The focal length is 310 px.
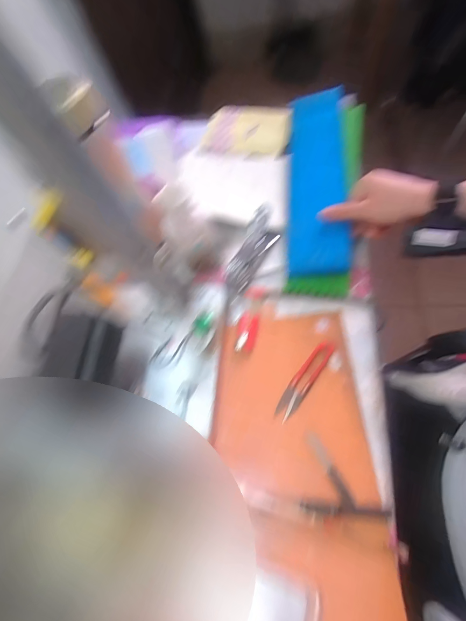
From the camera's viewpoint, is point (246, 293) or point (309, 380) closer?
point (309, 380)

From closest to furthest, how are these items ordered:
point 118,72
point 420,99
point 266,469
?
1. point 266,469
2. point 420,99
3. point 118,72

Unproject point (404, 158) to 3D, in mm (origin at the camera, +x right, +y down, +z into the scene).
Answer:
(711, -631, 1272)

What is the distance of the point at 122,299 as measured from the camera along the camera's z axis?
397 millimetres

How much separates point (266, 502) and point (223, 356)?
0.17 meters

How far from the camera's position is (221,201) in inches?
22.50

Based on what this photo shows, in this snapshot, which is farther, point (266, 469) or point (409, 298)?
point (409, 298)

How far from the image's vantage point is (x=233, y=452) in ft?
1.11

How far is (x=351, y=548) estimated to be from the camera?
29.4cm

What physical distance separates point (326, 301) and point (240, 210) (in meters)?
0.27

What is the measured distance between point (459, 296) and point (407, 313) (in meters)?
0.16

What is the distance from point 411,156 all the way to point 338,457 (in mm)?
1368

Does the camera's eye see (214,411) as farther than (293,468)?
Yes

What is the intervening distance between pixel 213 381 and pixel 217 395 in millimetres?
20

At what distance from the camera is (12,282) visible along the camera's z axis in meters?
0.31

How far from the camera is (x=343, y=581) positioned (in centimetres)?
28.5

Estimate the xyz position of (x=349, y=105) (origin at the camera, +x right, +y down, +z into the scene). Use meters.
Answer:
(0.195, -0.343, 0.513)

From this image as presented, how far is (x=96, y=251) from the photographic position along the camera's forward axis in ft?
1.26

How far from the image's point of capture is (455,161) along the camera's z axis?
123.2 centimetres

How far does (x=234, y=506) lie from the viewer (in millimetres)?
311

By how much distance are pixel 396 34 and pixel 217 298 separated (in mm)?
1518

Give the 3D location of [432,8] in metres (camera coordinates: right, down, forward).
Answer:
(0.470, -0.713, 0.723)

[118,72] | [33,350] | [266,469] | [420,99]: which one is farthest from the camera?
[118,72]
